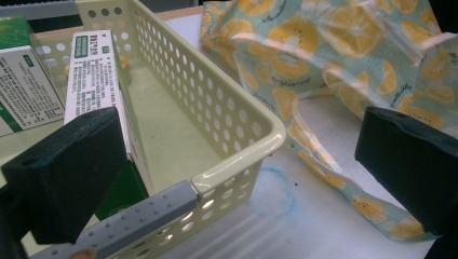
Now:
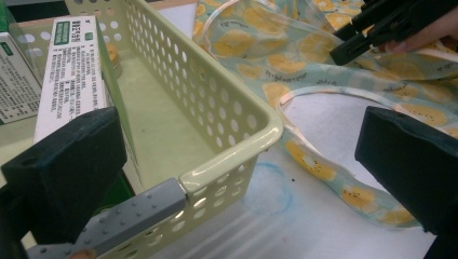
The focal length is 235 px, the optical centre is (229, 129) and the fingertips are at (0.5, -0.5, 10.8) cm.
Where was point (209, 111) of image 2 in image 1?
[215, 118]
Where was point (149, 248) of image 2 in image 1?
[160, 247]
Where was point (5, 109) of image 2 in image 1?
[24, 116]
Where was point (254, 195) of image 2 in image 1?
[258, 199]
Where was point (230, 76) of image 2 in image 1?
[235, 84]
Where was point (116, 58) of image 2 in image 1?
[126, 67]
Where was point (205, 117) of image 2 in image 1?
[212, 123]
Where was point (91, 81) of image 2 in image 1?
[109, 91]
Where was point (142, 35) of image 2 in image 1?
[151, 45]
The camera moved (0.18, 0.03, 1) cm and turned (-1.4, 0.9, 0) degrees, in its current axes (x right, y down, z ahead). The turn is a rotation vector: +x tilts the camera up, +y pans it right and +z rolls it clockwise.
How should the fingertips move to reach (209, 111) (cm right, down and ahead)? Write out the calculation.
Same point in image 1: (215, 118)
Lens distortion: small
With the camera's turn undone = (215, 118) rotated by (1.4, -0.9, 0) degrees = (211, 112)
Disparity in x = 211 - 209 = 2 px, too small to triangulate
Depth by eye: about 18.9 cm
Right of the camera = (x - centre x) * depth / focal length = (209 - 229) * 18.9 / 235 = -1.6 cm
Down from the camera = (y - centre y) * depth / focal length = (111 - 129) * 18.9 / 235 = -1.4 cm
Offset = (right, down, depth) - fingertips = (-1.6, -1.4, 18.9) - (0.5, -0.5, 10.8) = (-2.1, -0.9, 8.1) cm
Would the fingertips close on that exact spot? no
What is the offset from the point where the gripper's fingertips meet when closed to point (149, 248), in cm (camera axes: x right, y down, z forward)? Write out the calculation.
Same point in image 1: (160, 247)
Lens distortion: small
With the camera's turn undone = (160, 247) rotated by (1.4, -0.9, 0) degrees = (157, 240)
Disparity in x = 157 - 149 = 8 px, too small to triangulate
Depth by eye: about 14.2 cm
Right of the camera = (x - centre x) * depth / focal length = (149 - 229) * 14.2 / 235 = -4.8 cm
Down from the camera = (y - centre y) * depth / focal length = (248 - 129) * 14.2 / 235 = 7.2 cm
Offset = (right, down, depth) - fingertips = (-4.8, 7.2, 14.2) - (0.5, -0.5, 10.8) = (-5.3, 7.7, 3.4) cm
Would the fingertips close on that exact spot? no
